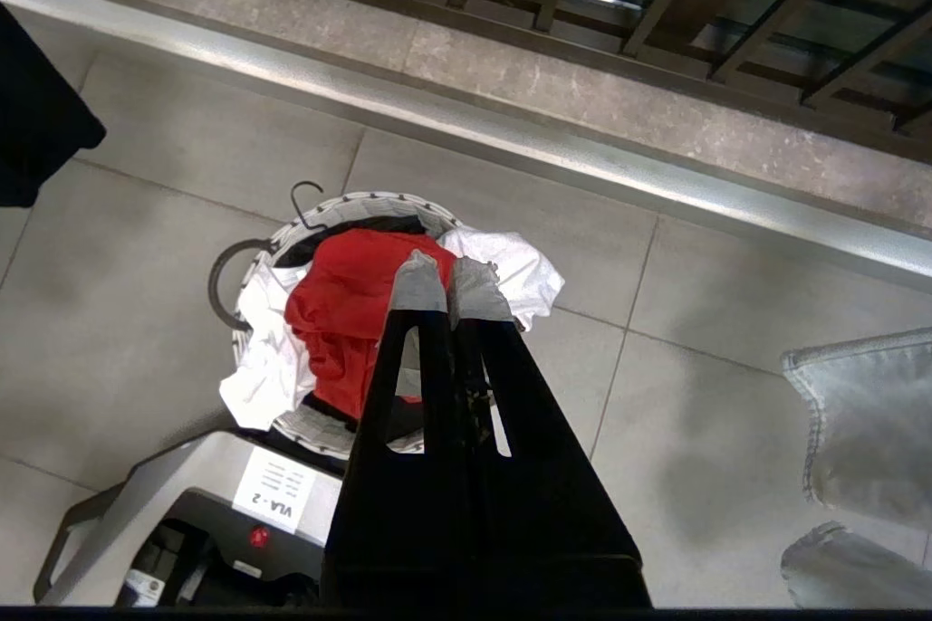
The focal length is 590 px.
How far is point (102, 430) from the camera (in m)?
1.122
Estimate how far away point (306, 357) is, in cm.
75.7
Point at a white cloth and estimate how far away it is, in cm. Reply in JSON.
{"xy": [530, 284], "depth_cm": 76.5}
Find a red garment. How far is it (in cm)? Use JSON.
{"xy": [337, 305], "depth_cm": 70.3}
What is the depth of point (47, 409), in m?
1.134
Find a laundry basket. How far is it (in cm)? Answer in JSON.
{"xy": [304, 425], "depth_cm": 80.2}
